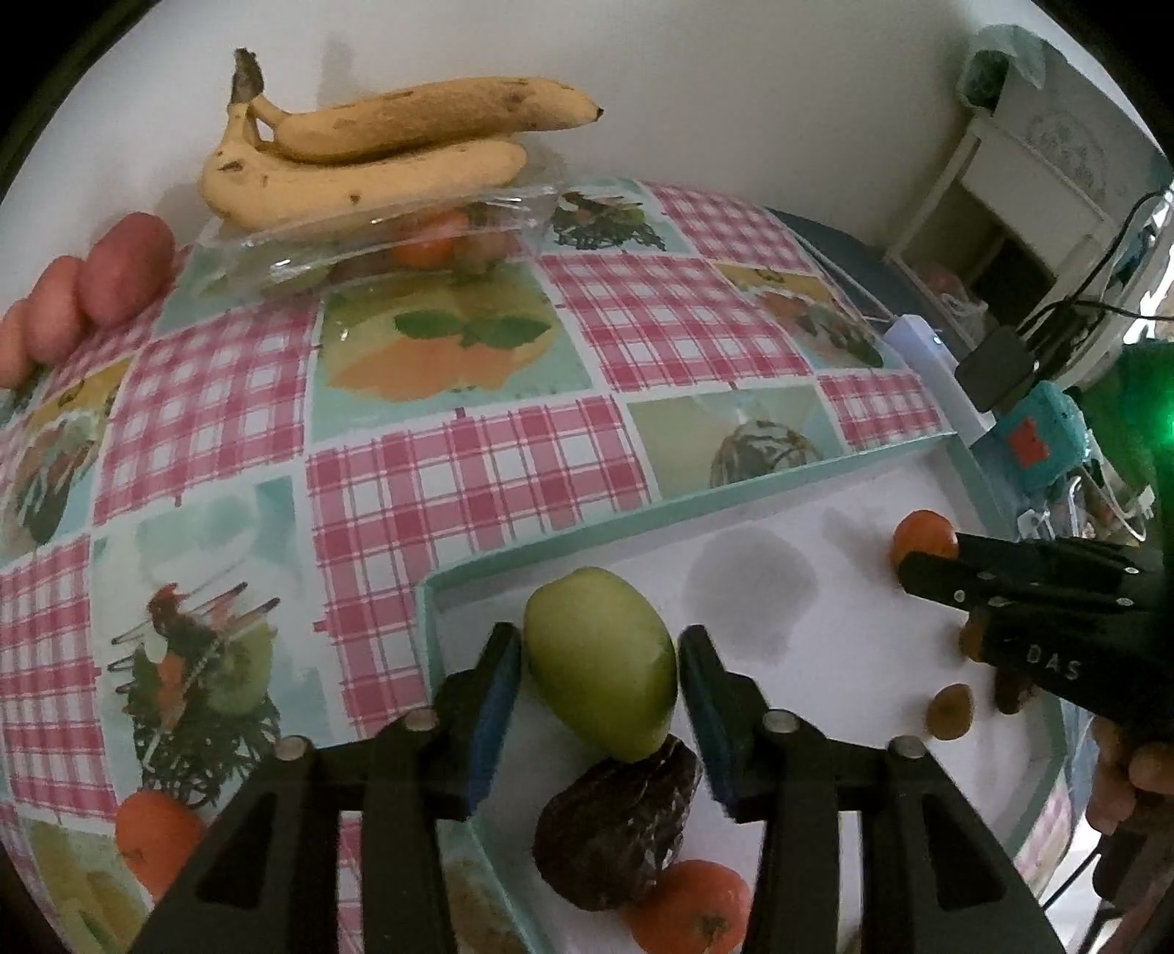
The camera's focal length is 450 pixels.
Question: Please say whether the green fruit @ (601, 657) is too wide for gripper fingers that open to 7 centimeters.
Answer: no

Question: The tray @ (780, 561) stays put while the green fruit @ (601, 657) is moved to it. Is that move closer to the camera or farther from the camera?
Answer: farther

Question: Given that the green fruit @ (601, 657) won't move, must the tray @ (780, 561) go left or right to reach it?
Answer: left

